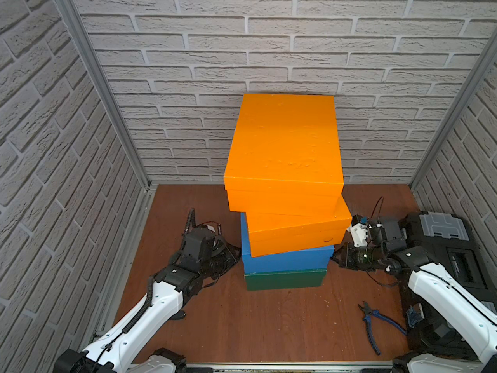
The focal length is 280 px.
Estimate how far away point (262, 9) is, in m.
0.765
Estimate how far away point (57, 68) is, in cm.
73.2
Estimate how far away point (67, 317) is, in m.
0.788
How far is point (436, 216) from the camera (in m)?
0.898
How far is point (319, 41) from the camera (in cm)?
83.0
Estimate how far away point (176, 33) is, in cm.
81.3
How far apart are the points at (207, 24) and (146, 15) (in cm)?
16.8
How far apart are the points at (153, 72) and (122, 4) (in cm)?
18.4
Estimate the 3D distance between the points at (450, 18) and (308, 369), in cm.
105.6
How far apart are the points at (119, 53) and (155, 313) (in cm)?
79.3
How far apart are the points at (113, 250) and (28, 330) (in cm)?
39.6
